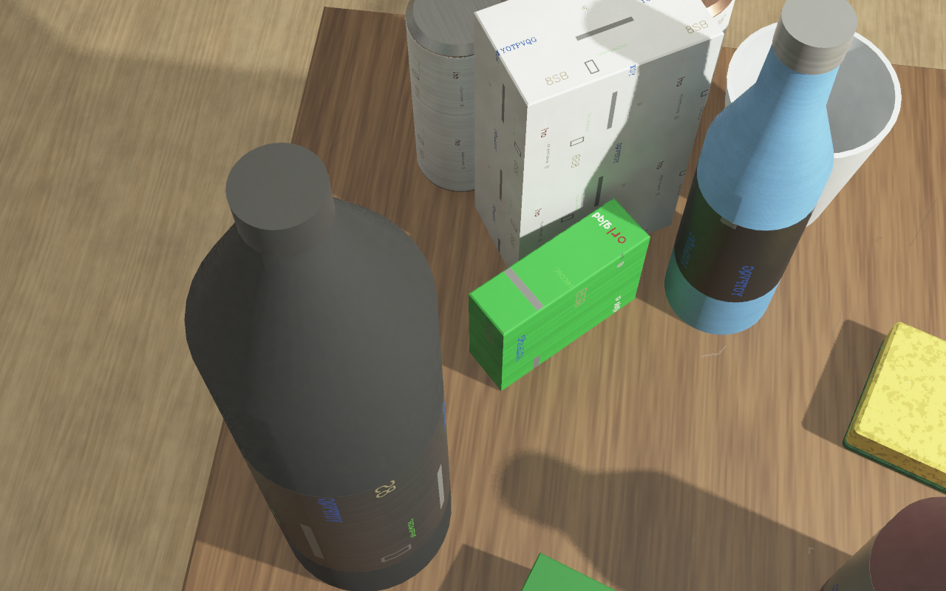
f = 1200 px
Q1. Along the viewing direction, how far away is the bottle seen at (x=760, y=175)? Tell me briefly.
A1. It's about 536 mm away.

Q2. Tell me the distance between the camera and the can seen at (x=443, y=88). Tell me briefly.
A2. It's 620 mm away.

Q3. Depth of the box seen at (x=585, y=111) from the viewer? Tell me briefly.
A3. About 554 mm.

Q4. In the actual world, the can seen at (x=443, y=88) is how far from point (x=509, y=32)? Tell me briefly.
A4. That's roughly 80 mm.

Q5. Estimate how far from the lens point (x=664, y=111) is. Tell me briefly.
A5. 585 mm.

